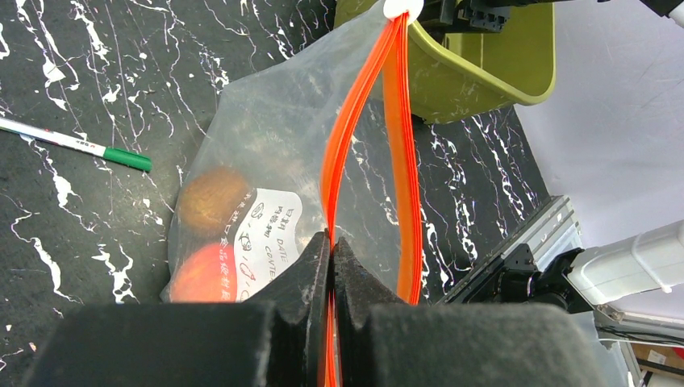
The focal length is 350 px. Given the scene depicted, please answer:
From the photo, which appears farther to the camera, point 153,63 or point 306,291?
point 153,63

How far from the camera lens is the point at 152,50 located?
35.8cm

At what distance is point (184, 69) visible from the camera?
1.219 feet

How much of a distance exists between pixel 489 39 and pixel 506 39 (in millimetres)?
35

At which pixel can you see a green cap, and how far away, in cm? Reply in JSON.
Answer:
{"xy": [129, 159], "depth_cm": 32.8}

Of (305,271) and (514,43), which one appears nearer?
(305,271)

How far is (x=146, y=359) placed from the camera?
0.03m

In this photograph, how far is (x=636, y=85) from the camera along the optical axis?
21.59 inches

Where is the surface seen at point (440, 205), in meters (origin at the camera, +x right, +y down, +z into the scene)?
(0.161, 0.013, 0.539)

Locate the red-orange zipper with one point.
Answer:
[358,104]

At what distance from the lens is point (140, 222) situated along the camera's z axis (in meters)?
0.33

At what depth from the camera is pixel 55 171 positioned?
30.5 centimetres

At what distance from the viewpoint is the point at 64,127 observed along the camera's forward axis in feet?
1.02

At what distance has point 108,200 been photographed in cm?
32.2

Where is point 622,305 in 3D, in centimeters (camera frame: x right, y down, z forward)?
(60.8, 23.1, 72.9)

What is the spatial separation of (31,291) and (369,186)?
1.208 ft

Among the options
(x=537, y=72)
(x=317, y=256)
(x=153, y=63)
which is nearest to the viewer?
(x=317, y=256)

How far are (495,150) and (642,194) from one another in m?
0.27

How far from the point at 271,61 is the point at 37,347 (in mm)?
363
